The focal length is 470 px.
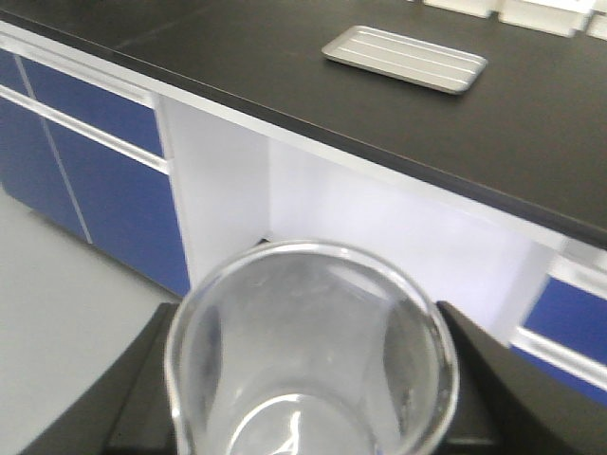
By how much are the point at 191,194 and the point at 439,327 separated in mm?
939

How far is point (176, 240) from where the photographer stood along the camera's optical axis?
105.0cm

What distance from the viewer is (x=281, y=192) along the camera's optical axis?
4.301 ft

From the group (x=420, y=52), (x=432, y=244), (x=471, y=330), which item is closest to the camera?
(x=471, y=330)

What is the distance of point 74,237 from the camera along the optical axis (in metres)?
1.467

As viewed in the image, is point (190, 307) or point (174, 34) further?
point (174, 34)

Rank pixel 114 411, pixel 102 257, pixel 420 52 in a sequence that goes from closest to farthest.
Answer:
pixel 114 411, pixel 420 52, pixel 102 257

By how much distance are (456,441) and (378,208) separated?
1086mm

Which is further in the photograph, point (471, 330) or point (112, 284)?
point (112, 284)

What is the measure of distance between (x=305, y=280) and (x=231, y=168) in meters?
1.000

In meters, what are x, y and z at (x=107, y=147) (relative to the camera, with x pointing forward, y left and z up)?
(0.976, 0.403, 0.134)

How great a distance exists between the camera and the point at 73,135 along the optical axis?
102.3cm

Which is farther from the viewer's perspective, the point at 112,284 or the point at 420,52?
the point at 112,284

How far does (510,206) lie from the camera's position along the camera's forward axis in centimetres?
53.4

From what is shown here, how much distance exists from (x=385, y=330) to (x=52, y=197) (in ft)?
4.446

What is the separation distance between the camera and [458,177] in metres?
0.558

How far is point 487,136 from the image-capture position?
0.628 meters

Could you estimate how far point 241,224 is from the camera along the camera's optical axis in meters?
1.236

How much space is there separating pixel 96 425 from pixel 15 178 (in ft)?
4.862

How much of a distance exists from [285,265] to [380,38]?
2.678 feet

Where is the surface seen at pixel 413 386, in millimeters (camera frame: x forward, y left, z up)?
(101, -23, -37)

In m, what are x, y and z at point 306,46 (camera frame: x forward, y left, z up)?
(0.828, -0.005, 0.290)

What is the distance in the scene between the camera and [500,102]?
69.6 centimetres
